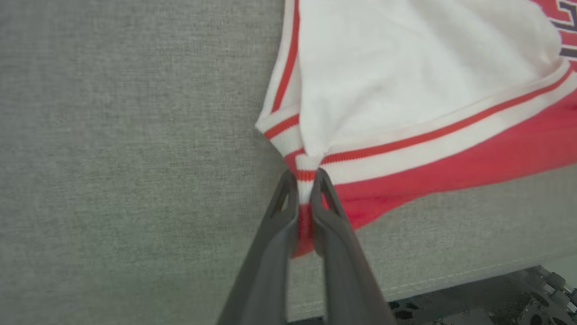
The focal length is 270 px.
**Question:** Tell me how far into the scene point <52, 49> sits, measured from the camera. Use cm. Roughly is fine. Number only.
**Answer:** 11

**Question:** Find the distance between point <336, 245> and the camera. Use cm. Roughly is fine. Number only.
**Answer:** 7

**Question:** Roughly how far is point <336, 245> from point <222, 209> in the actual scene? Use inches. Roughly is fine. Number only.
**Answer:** 3

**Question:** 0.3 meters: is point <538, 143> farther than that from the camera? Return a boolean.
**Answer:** false

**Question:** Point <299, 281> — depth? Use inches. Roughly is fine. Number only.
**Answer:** 5

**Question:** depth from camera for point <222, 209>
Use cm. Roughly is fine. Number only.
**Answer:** 12

